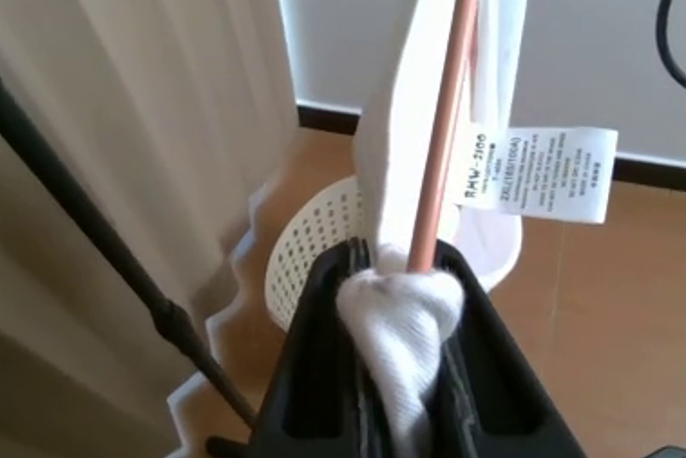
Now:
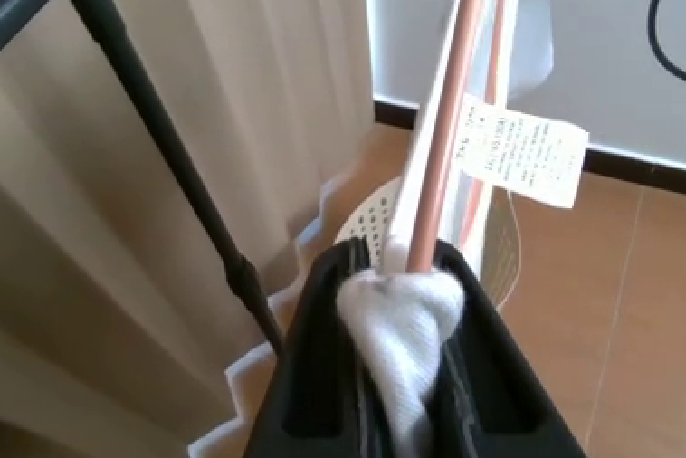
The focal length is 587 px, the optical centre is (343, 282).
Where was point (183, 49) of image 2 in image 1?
[85, 71]
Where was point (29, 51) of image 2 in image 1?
out of view
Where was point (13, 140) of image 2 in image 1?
out of view
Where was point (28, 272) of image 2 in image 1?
out of view
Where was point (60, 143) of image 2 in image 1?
out of view
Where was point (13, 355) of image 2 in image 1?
out of view
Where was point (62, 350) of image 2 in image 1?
out of view
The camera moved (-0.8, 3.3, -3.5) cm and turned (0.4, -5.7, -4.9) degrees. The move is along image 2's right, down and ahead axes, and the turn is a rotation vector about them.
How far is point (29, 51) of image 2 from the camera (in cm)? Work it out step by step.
Same point in image 1: out of view, so can't triangulate
Depth ~ 58.8 cm
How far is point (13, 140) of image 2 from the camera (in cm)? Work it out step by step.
Same point in image 1: out of view, so can't triangulate
Depth ~ 61.1 cm
